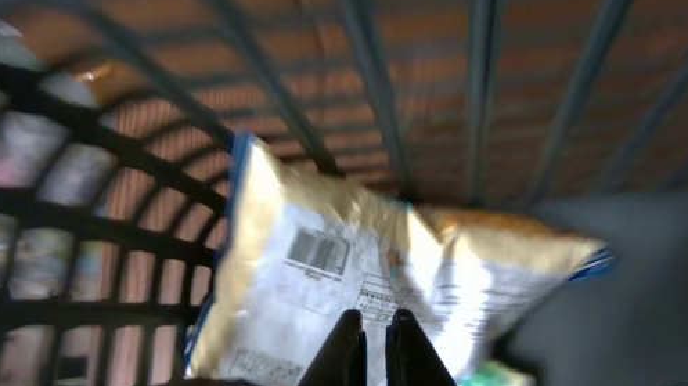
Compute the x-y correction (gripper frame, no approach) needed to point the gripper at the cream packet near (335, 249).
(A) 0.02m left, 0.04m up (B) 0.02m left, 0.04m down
(B) 0.02m left, 0.04m down
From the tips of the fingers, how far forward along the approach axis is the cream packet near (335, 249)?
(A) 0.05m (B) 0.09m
(B) 0.09m
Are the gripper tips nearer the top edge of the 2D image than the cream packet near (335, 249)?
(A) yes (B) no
(B) no
